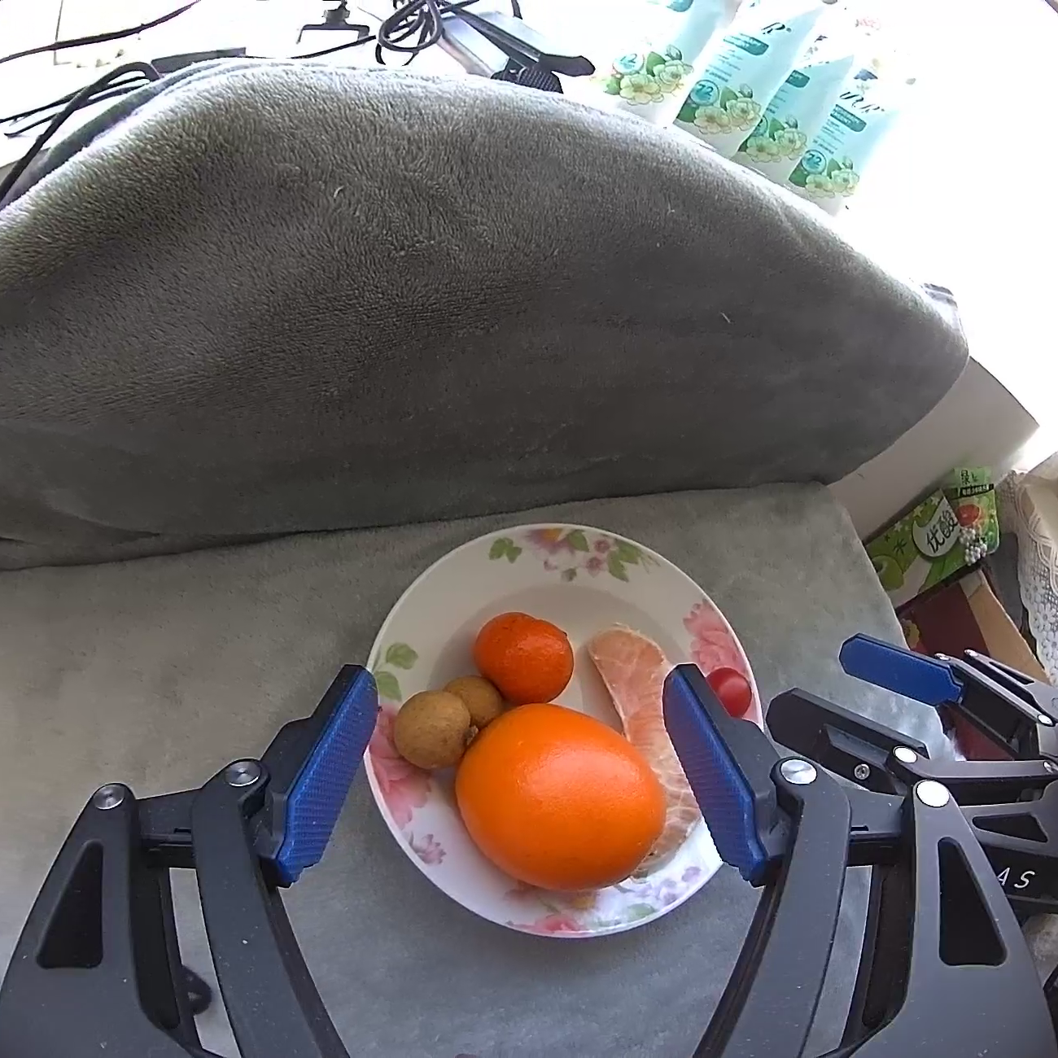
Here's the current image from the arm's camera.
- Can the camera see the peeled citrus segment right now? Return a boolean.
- True
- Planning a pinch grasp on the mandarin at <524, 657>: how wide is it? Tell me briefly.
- 4.1 centimeters wide.
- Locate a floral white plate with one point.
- <571, 562>
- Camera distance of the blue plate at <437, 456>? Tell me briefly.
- This image doesn't seem to have a blue plate in it.
